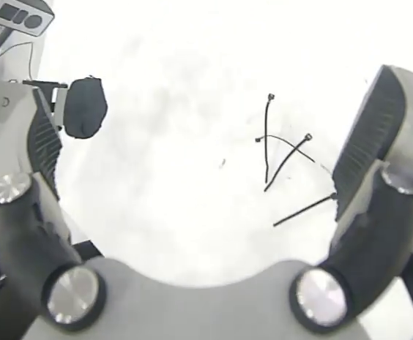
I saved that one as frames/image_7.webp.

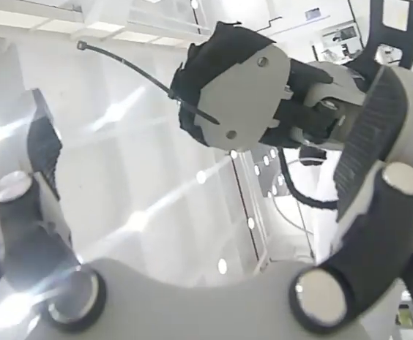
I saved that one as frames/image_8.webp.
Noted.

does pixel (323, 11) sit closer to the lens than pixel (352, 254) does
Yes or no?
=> No.
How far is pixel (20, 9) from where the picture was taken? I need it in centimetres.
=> 389.7
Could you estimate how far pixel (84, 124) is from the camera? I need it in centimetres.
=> 510.1
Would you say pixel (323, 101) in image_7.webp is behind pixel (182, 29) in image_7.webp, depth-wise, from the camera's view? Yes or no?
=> No.
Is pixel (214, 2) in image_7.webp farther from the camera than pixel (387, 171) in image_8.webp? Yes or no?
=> Yes.
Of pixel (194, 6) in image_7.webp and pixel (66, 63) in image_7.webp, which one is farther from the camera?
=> pixel (66, 63) in image_7.webp
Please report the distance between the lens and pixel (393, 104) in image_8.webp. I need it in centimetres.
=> 8.6
